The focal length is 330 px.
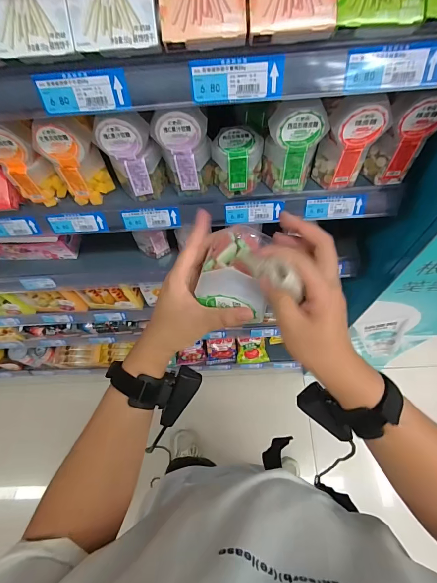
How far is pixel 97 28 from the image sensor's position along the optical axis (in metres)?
0.320

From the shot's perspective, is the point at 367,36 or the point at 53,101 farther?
the point at 53,101

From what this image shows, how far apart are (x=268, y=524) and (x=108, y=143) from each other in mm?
495

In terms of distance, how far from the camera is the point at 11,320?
103.0cm

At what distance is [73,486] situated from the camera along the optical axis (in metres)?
0.335

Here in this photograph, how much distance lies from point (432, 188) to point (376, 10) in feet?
0.930

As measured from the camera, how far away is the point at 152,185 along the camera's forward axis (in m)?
0.536

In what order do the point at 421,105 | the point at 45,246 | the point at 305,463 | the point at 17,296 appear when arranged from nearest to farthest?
the point at 421,105, the point at 45,246, the point at 17,296, the point at 305,463

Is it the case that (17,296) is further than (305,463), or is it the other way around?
(305,463)

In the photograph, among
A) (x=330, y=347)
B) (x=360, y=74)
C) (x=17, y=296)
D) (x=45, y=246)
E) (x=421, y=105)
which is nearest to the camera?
(x=330, y=347)

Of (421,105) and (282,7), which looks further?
(421,105)

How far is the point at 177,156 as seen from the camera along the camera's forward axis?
48.7cm

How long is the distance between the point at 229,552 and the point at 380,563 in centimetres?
12.5

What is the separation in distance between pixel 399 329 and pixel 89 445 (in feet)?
2.739

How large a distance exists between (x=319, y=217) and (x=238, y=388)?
3.424ft

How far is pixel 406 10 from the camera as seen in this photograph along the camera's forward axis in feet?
1.033

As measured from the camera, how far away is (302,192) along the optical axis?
1.804ft

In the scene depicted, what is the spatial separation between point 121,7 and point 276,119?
0.213m

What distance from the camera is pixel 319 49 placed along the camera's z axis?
0.344m

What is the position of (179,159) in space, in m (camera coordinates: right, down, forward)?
(-0.058, -0.198, 0.490)

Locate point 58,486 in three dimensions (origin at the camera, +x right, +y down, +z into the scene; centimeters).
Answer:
(-16.7, 20.3, 34.0)

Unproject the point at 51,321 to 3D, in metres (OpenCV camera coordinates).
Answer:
(-0.522, 0.093, 1.019)

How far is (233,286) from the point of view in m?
0.327
